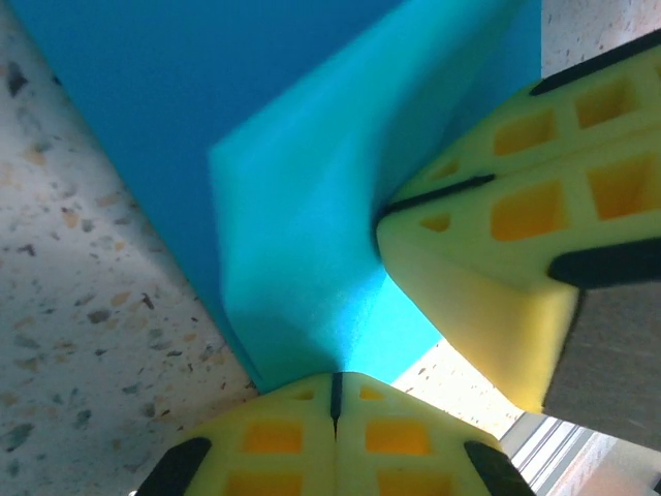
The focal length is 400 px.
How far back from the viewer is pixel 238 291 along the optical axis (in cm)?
6.8

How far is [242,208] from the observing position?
0.207 feet

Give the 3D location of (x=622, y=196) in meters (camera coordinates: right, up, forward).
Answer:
(0.041, 0.007, 0.056)

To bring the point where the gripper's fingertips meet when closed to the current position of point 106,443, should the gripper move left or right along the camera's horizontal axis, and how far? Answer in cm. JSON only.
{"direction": "left", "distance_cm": 3.8}

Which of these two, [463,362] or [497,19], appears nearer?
[497,19]

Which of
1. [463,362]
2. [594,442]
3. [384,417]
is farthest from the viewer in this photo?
[594,442]

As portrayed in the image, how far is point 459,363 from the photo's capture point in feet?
0.411

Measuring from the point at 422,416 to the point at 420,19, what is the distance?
0.228 ft

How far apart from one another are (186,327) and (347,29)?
0.183ft

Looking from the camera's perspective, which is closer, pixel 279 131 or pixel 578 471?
pixel 279 131

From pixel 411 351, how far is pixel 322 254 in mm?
46

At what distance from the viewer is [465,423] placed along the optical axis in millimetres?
68

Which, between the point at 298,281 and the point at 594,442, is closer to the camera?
the point at 298,281

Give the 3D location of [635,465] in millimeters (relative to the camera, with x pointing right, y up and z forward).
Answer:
(308, -220, 402)

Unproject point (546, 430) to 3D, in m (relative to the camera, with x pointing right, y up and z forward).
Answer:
(0.109, -0.092, 0.200)

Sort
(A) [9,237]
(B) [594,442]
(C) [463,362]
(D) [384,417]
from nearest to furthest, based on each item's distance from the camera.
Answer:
(A) [9,237] → (D) [384,417] → (C) [463,362] → (B) [594,442]

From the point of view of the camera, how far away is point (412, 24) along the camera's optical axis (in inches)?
2.73

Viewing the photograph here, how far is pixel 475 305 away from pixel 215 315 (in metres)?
0.042

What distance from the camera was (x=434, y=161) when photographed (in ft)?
0.261

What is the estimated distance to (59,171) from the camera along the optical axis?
0.165ft

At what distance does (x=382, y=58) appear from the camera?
6.8cm

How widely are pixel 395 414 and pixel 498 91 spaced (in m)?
0.073

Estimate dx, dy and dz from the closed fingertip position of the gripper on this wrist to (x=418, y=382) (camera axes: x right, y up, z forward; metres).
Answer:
(0.024, -0.005, 0.022)

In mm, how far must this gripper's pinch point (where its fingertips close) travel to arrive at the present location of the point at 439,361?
40

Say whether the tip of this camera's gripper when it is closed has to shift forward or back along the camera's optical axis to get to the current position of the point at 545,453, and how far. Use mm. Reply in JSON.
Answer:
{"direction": "forward", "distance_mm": 118}

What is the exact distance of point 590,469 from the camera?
282mm

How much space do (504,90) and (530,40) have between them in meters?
0.013
